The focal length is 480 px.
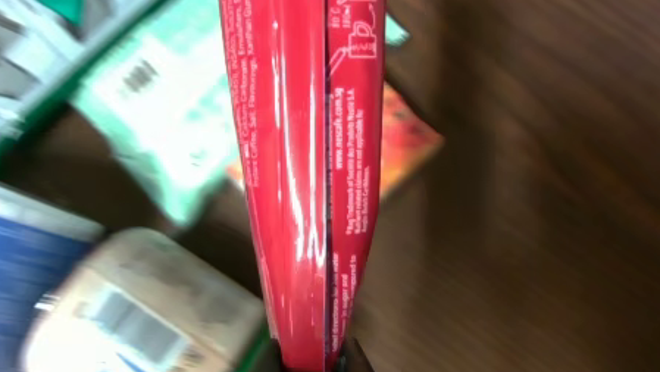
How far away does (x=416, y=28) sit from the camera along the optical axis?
0.771ft

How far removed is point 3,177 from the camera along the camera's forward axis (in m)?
0.209

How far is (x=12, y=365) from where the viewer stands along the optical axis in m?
0.150

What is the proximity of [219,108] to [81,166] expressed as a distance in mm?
72

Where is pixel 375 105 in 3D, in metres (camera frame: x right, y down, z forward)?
(0.007, -0.013, 0.079)

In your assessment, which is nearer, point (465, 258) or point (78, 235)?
point (78, 235)

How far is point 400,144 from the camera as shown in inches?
7.63

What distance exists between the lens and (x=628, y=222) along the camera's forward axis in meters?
0.222

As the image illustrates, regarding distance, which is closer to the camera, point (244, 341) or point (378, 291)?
point (244, 341)

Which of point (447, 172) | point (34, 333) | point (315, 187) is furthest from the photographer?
point (447, 172)

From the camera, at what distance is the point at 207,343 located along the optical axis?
0.142 meters

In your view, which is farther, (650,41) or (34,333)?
(650,41)

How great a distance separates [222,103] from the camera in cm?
20.1

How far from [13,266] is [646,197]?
0.259 m

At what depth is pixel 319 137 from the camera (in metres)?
0.074

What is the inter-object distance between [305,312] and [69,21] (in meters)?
0.191

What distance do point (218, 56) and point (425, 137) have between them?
0.093 m

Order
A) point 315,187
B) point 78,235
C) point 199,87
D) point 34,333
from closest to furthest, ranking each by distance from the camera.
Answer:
1. point 315,187
2. point 34,333
3. point 78,235
4. point 199,87

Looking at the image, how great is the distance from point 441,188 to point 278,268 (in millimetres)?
155

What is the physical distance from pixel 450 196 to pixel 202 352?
13.1 cm

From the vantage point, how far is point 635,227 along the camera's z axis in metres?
0.222

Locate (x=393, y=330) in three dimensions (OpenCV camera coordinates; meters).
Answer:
(0.027, 0.063, 0.207)

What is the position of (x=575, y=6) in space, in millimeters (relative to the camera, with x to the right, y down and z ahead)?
(119, -87, 242)
